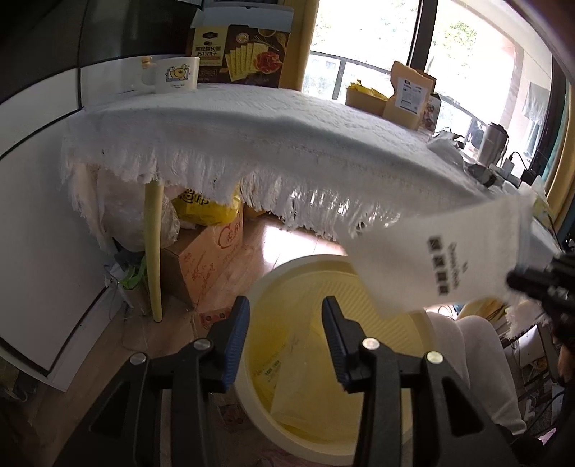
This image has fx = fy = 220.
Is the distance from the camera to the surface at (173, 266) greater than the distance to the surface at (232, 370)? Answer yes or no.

Yes

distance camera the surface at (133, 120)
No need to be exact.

22cm

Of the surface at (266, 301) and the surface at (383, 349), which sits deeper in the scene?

The surface at (266, 301)

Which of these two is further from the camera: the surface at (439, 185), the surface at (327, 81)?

The surface at (327, 81)

